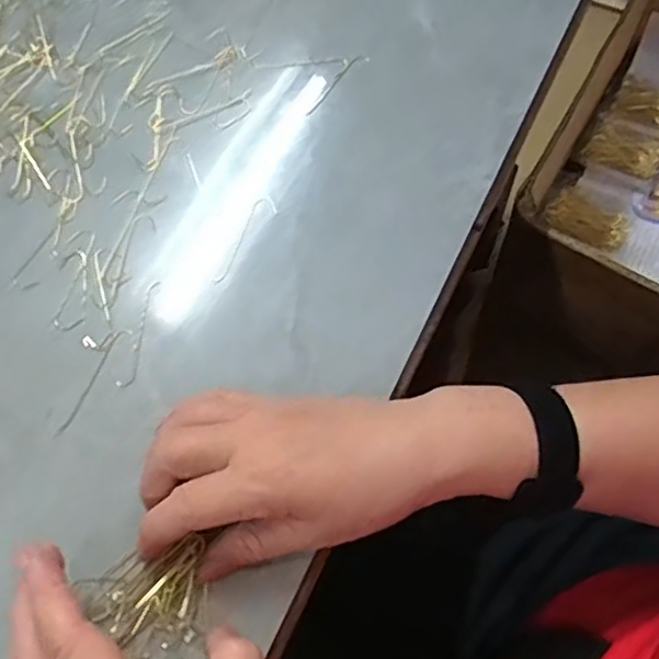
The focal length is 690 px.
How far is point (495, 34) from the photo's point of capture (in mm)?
484

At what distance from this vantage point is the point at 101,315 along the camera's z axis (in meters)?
0.392

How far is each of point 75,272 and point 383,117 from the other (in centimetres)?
20.9

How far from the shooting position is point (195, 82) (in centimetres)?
46.9

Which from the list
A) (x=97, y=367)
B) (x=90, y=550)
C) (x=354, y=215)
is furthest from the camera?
(x=354, y=215)

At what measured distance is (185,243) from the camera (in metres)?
0.413

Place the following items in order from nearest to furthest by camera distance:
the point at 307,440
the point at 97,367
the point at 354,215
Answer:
the point at 307,440
the point at 97,367
the point at 354,215

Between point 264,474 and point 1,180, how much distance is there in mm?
267

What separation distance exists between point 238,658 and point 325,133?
11.94 inches

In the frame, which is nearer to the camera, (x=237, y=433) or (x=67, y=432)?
(x=237, y=433)

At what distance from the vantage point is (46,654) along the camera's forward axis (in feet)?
0.858

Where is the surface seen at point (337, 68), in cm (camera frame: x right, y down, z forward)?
(0.6, -17.1, 46.6)

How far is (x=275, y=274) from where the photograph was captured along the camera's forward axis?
1.304 ft

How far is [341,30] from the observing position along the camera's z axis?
0.490m

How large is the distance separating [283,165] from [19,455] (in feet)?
0.721

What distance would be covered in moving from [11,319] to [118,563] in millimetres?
149

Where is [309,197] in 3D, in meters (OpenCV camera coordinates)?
(-0.011, -0.078, 0.418)

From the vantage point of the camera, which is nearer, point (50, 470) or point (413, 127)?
point (50, 470)

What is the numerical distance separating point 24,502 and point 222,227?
18.2cm

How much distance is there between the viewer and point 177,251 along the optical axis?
1.346 ft

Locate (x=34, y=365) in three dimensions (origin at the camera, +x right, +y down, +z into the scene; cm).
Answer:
(-15.7, 2.0, 38.2)

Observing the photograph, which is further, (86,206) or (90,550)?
(86,206)

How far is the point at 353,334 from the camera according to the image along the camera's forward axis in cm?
38.0
